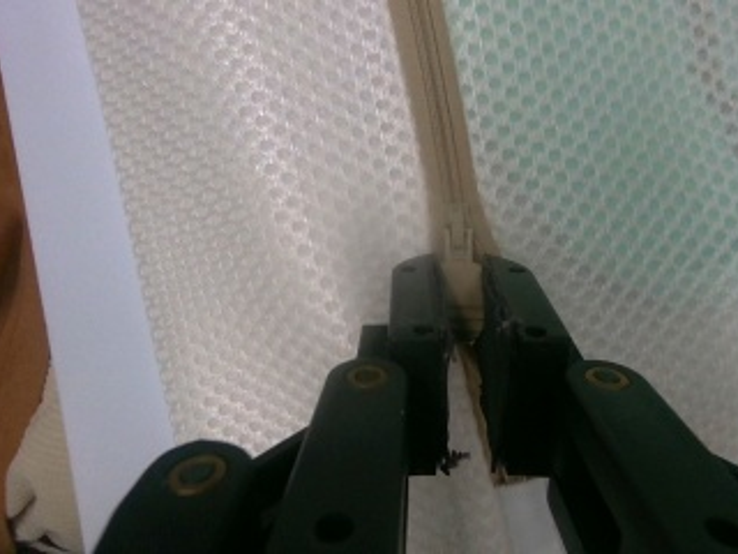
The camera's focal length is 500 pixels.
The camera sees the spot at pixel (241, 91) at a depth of 13 centimeters.
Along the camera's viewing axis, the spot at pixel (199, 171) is 13 centimeters out.
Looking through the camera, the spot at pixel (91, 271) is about 14 centimeters away.
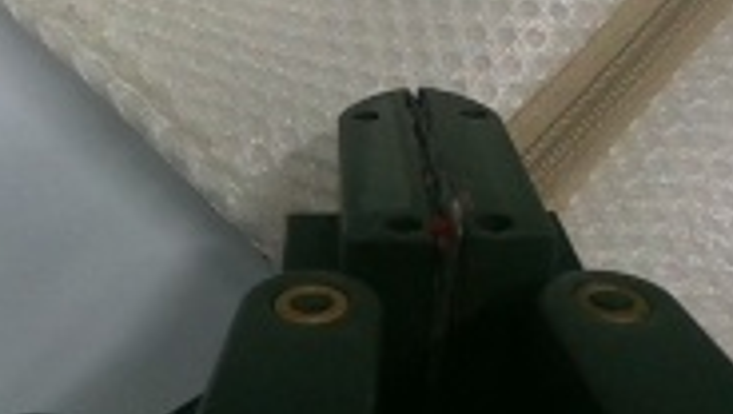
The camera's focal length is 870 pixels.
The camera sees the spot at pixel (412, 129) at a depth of 9 centimeters.
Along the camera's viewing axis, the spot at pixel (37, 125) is 11 centimeters out.
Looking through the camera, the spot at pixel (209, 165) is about 11 centimeters away.
